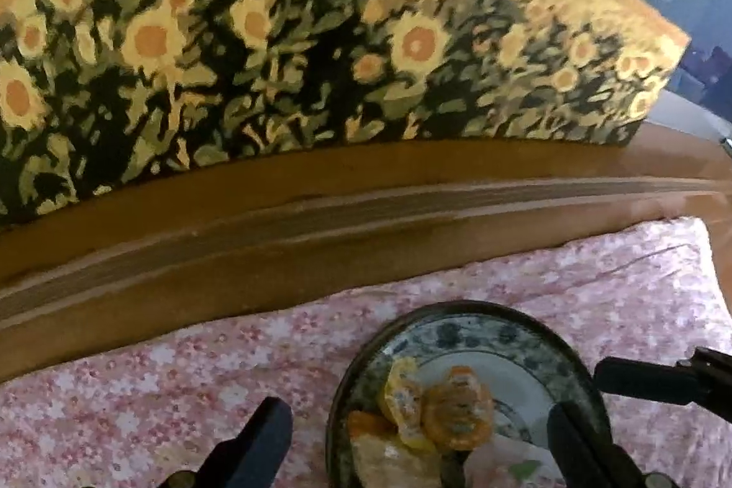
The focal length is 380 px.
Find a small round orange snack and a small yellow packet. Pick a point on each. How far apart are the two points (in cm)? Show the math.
Small round orange snack: pixel (459, 408), depth: about 19.1 cm
Small yellow packet: pixel (400, 399), depth: about 17.8 cm
Difference across the image: about 3.1 cm
Depth difference = 19.1 - 17.8 = 1.3 cm
Distance = sqrt(difference across the image^2 + depth difference^2) = sqrt(3.1^2 + 1.3^2) = 3.4 cm
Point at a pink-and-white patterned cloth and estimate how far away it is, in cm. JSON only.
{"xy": [114, 421], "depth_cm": 13.9}
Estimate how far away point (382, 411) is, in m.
0.183
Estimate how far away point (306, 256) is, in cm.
16.6
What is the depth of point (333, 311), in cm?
19.6
